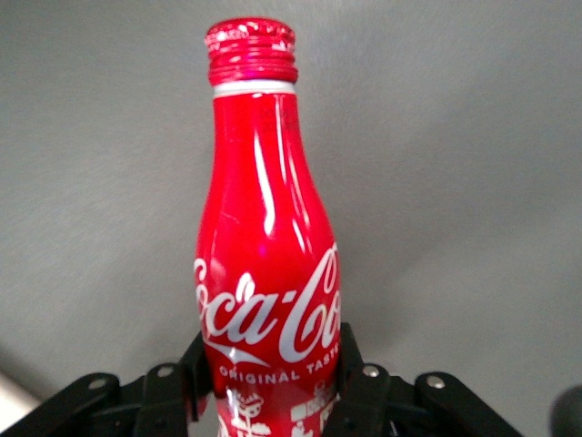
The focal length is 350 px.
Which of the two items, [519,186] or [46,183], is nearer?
[46,183]

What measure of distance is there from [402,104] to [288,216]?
0.431ft

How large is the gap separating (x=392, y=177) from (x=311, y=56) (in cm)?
8.3

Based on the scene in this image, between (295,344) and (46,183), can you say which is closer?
(295,344)

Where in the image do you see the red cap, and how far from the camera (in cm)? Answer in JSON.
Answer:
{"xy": [250, 47], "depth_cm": 10.1}

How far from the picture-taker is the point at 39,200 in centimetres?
19.4

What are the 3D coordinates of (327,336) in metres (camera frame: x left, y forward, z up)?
(-0.011, 0.117, -0.039)

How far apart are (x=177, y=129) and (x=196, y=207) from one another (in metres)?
0.044

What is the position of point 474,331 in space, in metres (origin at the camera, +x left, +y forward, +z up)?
(-0.122, 0.236, -0.077)

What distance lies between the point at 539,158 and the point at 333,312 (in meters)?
0.181

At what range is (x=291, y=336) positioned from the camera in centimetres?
10.9

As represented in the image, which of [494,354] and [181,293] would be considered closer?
[181,293]

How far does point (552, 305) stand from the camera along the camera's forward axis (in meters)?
0.237

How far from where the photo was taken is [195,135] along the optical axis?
193mm

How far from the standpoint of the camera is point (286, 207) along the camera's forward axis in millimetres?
106

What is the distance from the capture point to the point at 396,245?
218mm

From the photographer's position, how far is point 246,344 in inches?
4.32

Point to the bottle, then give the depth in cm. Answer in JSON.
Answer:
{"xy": [267, 273], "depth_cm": 10.4}

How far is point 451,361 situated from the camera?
0.787 ft
